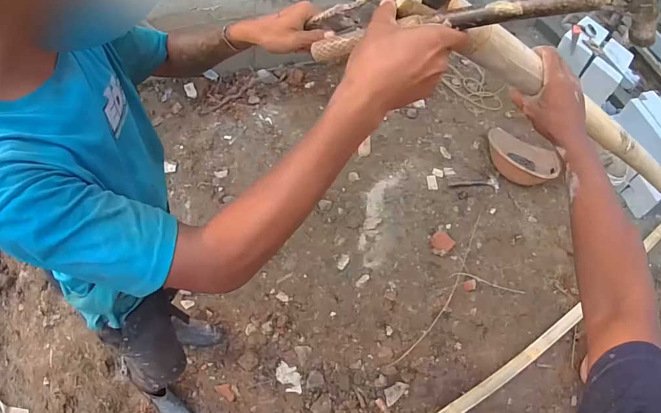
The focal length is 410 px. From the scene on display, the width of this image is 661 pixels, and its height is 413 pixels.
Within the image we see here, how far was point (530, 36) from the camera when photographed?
8.499ft

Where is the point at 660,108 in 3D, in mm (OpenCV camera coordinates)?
(2045, -594, 1838)

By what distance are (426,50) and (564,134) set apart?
25.3 centimetres

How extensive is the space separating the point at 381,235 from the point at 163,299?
3.528 feet

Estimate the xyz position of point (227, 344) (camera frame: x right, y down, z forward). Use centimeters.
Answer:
(-37.4, 49.7, 136.6)

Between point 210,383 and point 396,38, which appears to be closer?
point 396,38

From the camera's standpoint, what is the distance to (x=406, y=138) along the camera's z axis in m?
1.941

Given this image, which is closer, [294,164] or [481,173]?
[294,164]

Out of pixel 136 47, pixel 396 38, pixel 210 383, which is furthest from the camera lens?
pixel 210 383

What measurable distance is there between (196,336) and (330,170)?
1159mm

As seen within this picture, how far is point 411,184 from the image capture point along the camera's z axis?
5.931ft

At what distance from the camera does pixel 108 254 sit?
33.8 cm

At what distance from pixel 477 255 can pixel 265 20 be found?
56.76 inches

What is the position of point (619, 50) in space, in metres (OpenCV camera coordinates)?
(1.836, -0.987, 1.959)

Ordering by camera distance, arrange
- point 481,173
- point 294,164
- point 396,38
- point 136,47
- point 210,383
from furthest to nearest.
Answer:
point 481,173 → point 210,383 → point 136,47 → point 294,164 → point 396,38

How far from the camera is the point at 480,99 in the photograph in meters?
2.211

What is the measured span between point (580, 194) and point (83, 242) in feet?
1.754

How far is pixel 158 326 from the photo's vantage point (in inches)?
29.97

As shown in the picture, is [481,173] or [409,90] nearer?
[409,90]

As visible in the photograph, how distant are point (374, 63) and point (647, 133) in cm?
237.6

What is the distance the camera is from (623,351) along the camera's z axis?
272mm

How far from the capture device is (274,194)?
0.351m

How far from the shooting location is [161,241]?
354mm
